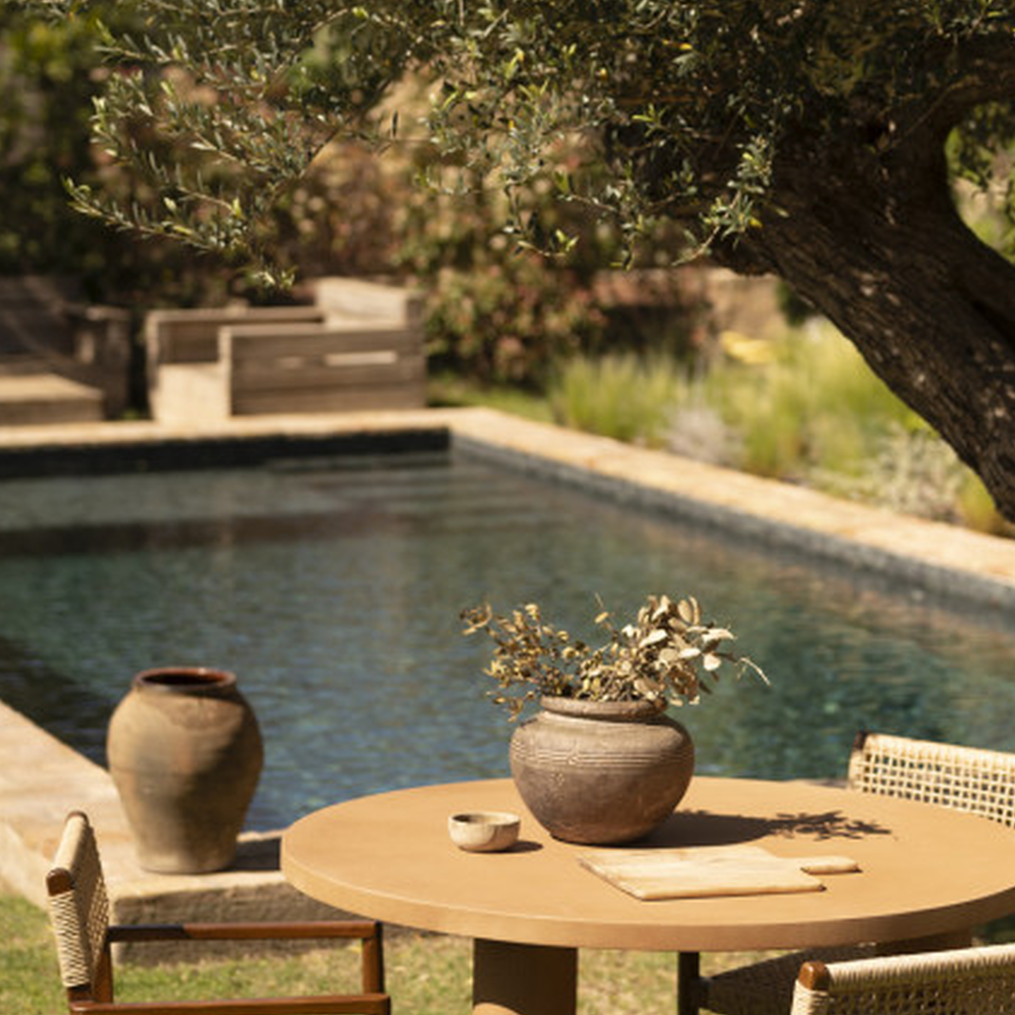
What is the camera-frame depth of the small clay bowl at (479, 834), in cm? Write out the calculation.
Opposite edges: (447, 832), (521, 832)
Actual span across the view ≈ 13.5 cm
Span in the image = 521 − 447 = 74 px
Focal length ≈ 2500 px
Depth = focal length × actual span ÷ span in the image = 2500 × 13.5 ÷ 74 = 456.1 cm
